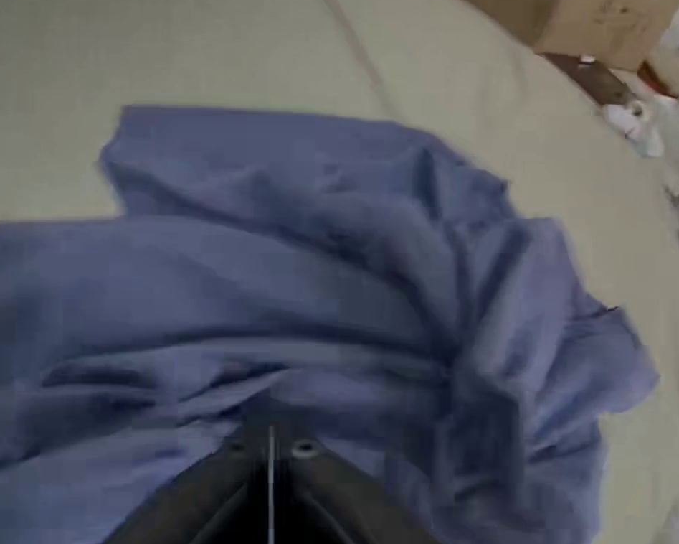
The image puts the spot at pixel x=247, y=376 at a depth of 8.5 inches.
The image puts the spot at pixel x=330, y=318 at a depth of 9.7 inches.
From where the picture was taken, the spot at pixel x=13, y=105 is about 11.0 inches away.
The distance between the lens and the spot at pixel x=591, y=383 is 9.9 inches.
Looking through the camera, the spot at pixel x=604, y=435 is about 10.4 inches away.
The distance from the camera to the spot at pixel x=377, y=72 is 16.5 inches.
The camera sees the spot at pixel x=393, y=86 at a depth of 16.2 inches.
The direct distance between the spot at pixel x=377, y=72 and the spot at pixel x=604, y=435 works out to 16.2 inches.
